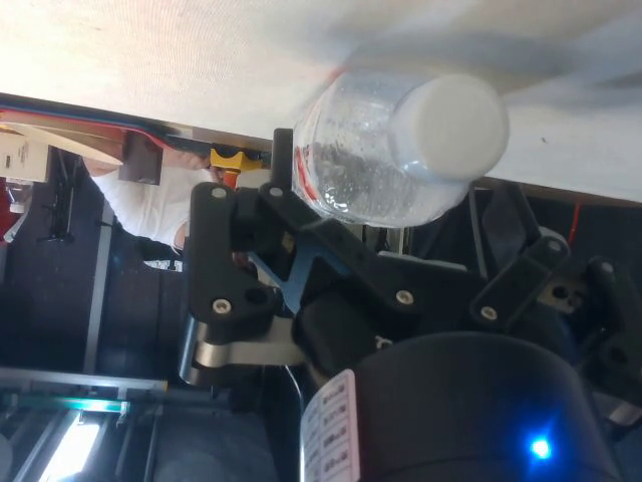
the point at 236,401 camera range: 4.74 m
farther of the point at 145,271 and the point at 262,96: the point at 145,271
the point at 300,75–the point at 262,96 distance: 0.07 m
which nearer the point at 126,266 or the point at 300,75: the point at 300,75
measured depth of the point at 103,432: 3.93 m
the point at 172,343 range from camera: 4.48 m
